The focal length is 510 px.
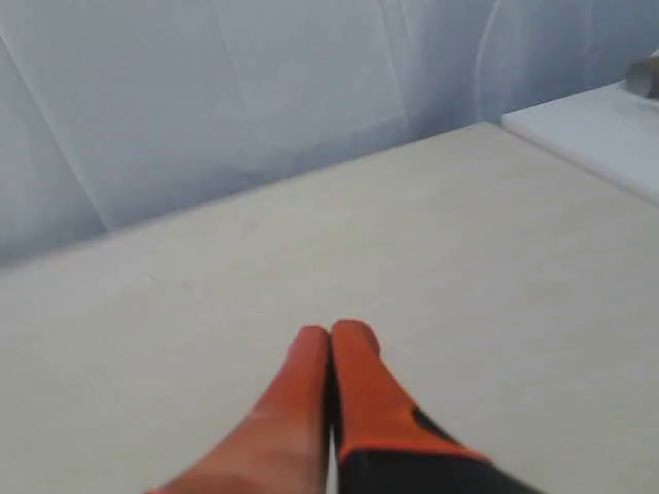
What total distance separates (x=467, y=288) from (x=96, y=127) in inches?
19.29

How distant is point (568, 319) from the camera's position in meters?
0.363

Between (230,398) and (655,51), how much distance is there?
75.7 centimetres

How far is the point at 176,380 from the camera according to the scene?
1.339ft

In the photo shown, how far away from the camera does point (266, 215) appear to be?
2.008 feet

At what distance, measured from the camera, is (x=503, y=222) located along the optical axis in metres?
0.482

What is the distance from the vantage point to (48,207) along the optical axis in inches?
26.47

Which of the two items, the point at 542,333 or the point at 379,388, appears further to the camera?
the point at 542,333

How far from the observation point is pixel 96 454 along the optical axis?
36.6 centimetres

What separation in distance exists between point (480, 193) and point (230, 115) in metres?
0.332

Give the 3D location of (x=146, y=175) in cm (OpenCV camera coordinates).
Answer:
(-24.0, -6.7, 67.7)

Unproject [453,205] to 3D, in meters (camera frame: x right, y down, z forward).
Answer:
(0.131, -0.022, 0.529)

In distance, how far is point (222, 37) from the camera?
2.016 feet

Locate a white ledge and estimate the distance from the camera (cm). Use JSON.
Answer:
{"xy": [593, 129], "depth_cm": 58.5}

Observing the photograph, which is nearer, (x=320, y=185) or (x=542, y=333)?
(x=542, y=333)

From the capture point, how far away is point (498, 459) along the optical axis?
0.289 metres

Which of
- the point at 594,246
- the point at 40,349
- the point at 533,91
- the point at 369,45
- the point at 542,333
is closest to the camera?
the point at 542,333

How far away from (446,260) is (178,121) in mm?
392
